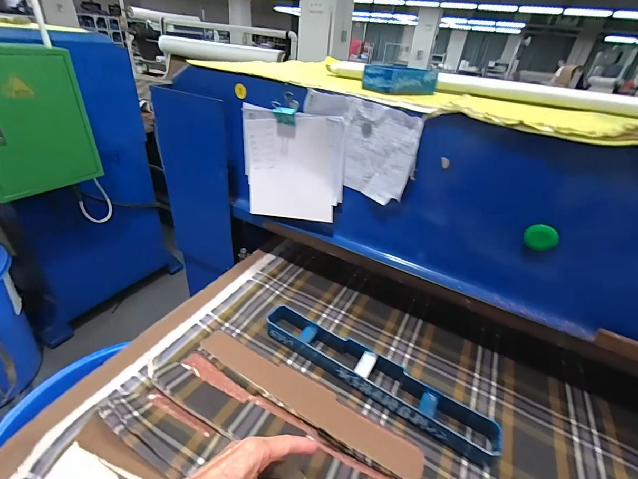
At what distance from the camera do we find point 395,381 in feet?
1.60

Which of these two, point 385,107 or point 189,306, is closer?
point 385,107

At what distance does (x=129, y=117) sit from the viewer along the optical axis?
152.6 centimetres

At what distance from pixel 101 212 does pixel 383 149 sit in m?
1.52

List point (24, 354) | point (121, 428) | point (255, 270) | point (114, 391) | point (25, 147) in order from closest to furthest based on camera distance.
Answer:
point (121, 428) → point (114, 391) → point (255, 270) → point (25, 147) → point (24, 354)

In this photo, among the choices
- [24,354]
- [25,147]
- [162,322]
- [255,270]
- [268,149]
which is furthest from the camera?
[24,354]

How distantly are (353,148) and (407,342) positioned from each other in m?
0.35

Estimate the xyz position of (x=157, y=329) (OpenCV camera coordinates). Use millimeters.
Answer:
(-275, 154, 530)

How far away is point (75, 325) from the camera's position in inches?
64.59

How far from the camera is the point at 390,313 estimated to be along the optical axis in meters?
0.60

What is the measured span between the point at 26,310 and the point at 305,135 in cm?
172.3

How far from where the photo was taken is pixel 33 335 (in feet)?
4.98

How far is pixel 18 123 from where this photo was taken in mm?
1046

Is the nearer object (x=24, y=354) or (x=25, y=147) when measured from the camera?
(x=25, y=147)

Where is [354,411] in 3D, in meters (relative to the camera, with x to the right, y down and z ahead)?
(0.050, 0.245, 0.444)

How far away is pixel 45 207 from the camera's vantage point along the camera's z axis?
1.33 m

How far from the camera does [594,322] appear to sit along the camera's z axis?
3.854 feet

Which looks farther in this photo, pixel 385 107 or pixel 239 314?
pixel 239 314

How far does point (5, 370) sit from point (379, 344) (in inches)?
62.54

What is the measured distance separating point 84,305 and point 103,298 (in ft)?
0.29

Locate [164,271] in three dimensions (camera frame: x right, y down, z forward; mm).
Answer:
(-1008, 208, 2037)

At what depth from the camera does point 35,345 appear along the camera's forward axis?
4.954 feet

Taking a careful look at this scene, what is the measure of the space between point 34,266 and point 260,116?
1516 millimetres
